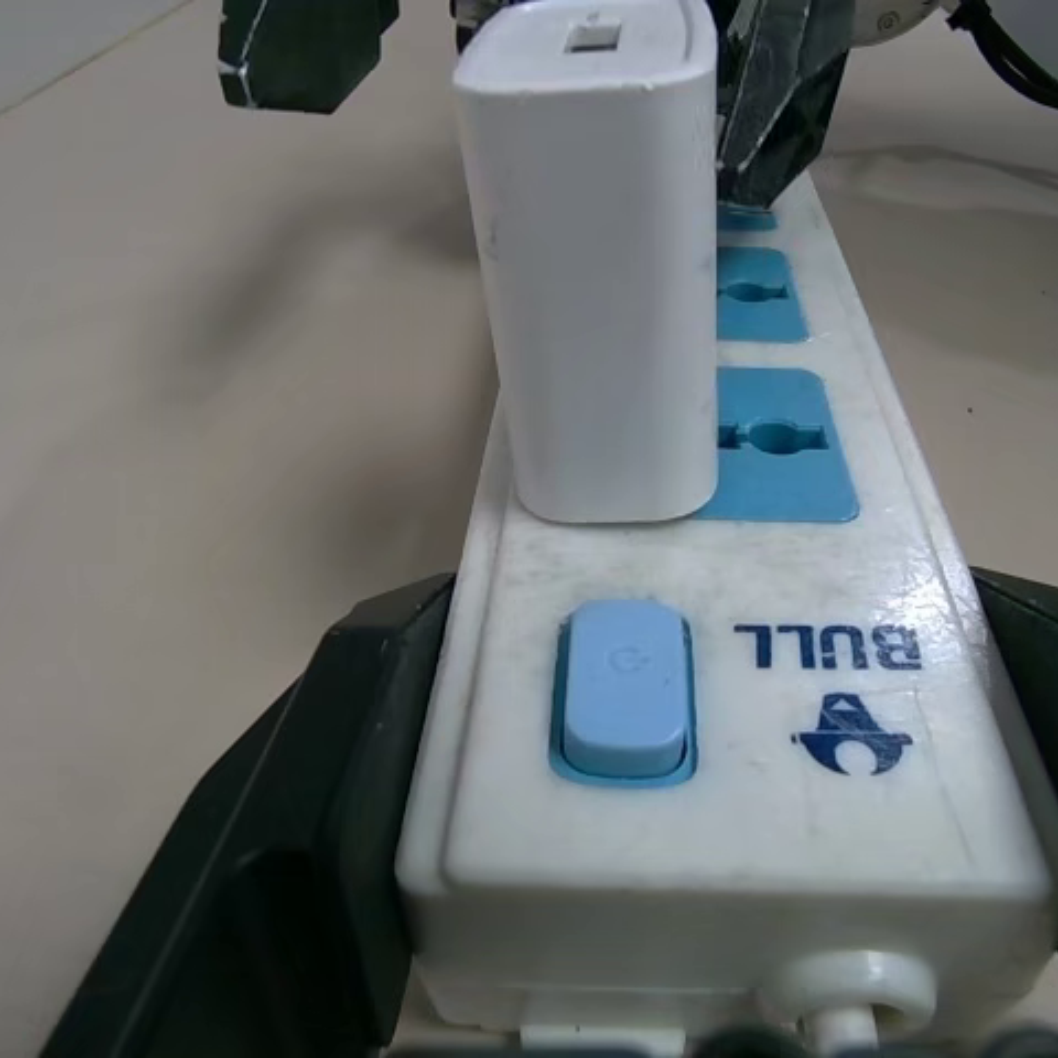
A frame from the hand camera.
Ignore everything else; how wide is the blue switch? Use cm.

1.2 cm wide.

